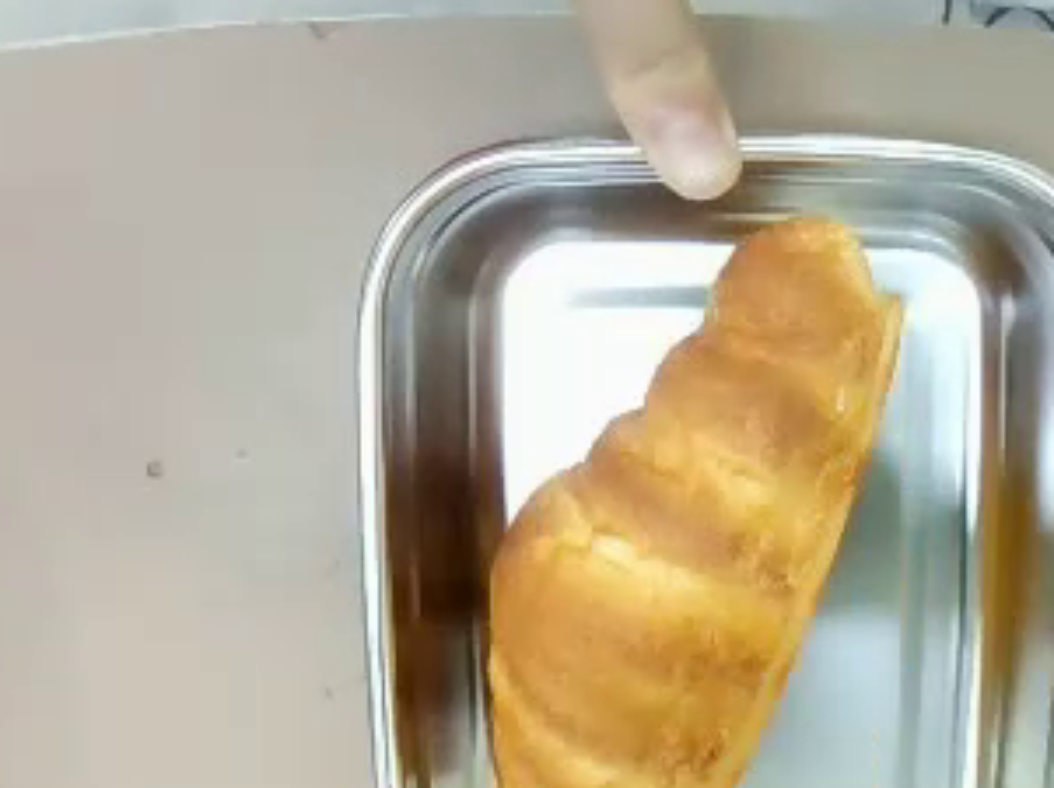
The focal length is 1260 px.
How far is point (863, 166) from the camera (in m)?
0.20
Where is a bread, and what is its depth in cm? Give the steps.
Position in the image: (681, 590)
Opposite edges: (524, 510), (802, 634)
Size in the image = √((802 - 524)² + (634 - 510)²) = 304 px
Physical size ≈ 4.9 cm
Distance = focal length · physical size / size in the image = 1260 · 4.9 / 304 = 20.3 cm
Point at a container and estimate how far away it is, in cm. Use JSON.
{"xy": [1048, 656], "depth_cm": 22.9}
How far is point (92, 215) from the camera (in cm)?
25.1
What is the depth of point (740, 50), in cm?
24.7
